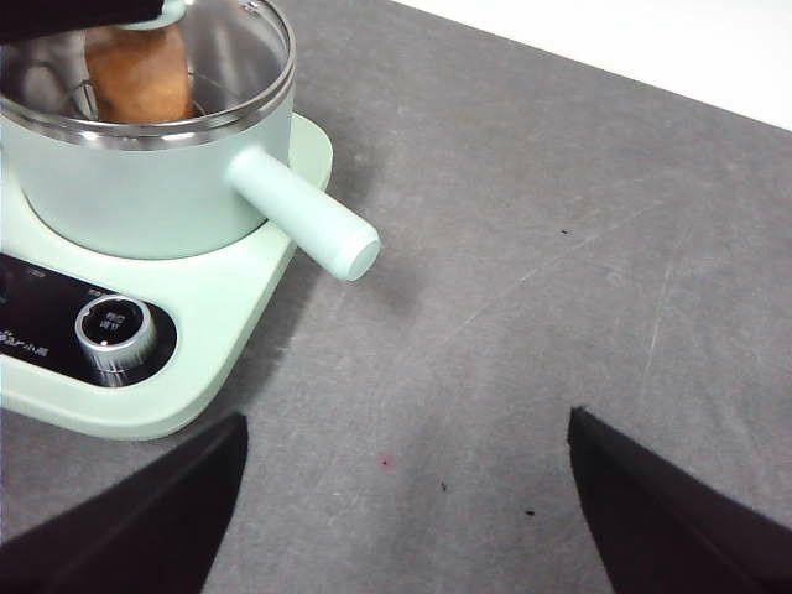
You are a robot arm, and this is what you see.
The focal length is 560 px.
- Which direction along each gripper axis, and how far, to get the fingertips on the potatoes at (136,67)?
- 136 mm to the left, 77 mm up, 200 mm forward.
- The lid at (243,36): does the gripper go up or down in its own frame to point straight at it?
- Up.
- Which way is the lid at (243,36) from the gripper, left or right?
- Left.
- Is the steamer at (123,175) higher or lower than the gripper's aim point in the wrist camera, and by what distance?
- 29 mm up.
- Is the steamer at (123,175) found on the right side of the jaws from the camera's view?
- Nope.
